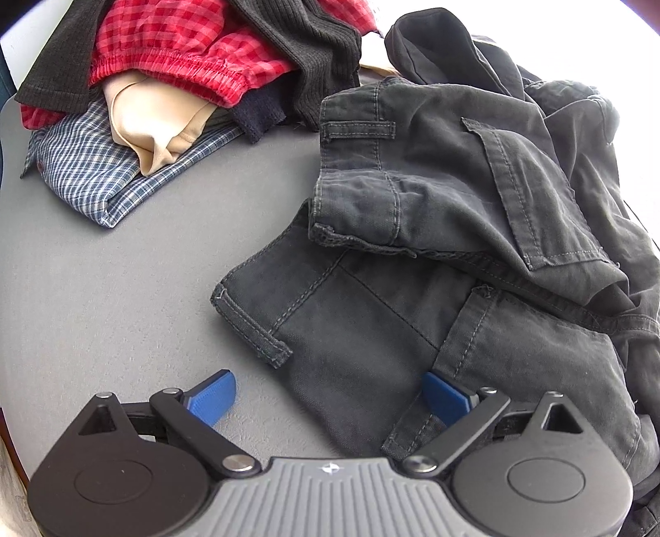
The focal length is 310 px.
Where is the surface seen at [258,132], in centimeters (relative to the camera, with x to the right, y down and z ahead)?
(-6.4, -15.1, 24.4)

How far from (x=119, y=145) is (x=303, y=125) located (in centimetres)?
18.0

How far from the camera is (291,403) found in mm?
162

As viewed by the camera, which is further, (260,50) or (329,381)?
(260,50)

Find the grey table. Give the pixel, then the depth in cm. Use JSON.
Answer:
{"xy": [102, 289], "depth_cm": 17.3}

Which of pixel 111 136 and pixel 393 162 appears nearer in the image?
pixel 393 162

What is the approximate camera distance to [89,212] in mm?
188

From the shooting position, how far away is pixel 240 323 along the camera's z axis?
159 millimetres

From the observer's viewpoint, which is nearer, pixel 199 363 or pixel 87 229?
pixel 199 363

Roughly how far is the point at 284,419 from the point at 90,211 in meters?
0.217

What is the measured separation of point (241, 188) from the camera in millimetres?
218

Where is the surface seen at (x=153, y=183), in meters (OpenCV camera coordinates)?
(-0.146, -0.098, 0.215)

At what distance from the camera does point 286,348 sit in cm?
15.5

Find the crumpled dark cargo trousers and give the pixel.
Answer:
(433, 214)

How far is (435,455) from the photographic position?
6.4 centimetres

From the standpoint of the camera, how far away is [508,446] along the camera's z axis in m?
0.061

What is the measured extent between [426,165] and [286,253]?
10.4 cm

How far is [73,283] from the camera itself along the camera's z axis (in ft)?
0.567

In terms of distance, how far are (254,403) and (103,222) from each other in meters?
0.183
